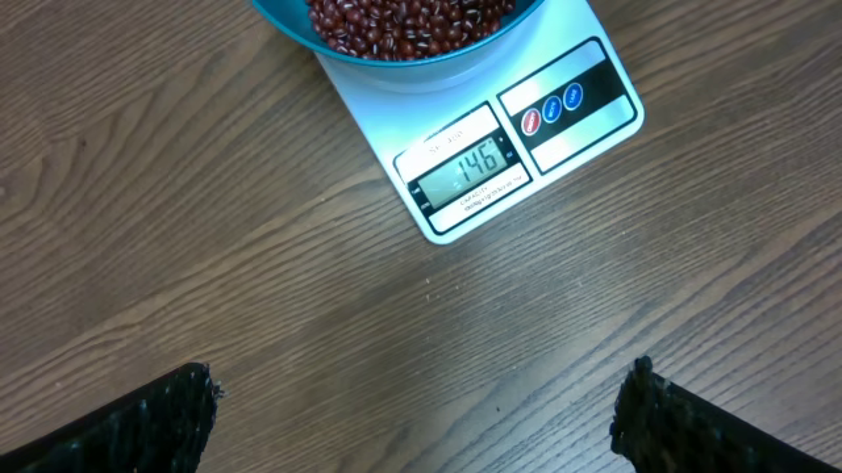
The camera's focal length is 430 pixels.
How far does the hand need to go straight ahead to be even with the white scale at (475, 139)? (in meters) 0.19 meters.
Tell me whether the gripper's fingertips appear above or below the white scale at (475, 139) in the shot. Below.
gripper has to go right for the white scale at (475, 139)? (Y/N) Y.
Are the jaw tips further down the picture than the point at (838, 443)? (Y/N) N.
